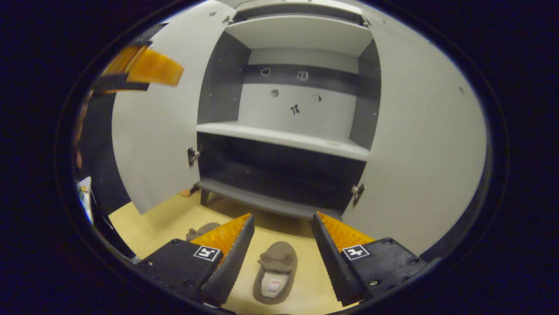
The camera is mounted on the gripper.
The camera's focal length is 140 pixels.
From the camera's point of view, is the surface at <322, 78> or the surface at <223, 68> farther away?
surface at <322, 78>

Estimate depth: the surface at <324, 232>. Give it in inches. Just the number.
4.0

From where the camera sits, does the surface at <227, 124> lie nearer than the surface at <176, 86>?
no

